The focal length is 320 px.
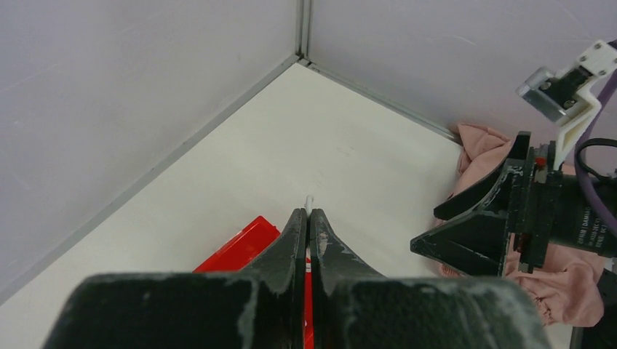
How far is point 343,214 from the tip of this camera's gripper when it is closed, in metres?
0.412

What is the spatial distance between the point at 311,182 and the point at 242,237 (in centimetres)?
19.1

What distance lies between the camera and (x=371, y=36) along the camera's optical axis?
69.7 centimetres

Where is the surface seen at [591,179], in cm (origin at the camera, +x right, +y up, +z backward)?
(20.2, -0.3, -22.6)

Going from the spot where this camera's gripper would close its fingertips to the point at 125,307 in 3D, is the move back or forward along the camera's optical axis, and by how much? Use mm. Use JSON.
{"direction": "back", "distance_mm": 118}

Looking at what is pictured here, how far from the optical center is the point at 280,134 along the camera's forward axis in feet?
2.119

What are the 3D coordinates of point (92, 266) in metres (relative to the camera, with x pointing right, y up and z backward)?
(-0.336, -0.139, -0.474)

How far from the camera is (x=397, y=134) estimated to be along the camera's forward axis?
0.671m

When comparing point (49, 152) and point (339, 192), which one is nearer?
point (49, 152)

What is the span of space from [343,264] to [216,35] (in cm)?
57.6

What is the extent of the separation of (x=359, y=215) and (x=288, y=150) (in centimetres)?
19.2

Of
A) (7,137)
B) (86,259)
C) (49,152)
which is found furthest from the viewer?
(86,259)

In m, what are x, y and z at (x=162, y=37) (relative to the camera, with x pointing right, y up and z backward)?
(-0.226, 0.207, -0.467)

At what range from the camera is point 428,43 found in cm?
63.6

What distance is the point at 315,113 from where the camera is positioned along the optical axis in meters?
0.687

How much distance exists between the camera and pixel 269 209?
0.550 meters

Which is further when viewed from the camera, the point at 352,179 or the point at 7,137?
the point at 352,179

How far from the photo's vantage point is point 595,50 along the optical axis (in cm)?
19.4

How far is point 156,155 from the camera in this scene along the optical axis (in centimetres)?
57.7

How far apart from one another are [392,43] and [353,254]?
684 mm

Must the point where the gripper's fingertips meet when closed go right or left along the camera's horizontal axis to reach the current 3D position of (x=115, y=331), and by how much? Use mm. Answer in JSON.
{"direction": "left", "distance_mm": 17}

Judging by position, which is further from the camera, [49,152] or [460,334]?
[49,152]

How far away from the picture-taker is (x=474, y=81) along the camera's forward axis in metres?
0.636

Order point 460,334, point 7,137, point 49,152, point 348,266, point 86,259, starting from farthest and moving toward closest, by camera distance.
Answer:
point 86,259 > point 49,152 > point 7,137 > point 348,266 > point 460,334

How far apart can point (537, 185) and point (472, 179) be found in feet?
1.194

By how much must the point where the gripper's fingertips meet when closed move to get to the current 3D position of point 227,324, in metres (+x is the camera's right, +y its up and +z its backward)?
(-0.006, 0.004, 0.119)

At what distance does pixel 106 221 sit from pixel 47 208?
0.085 metres
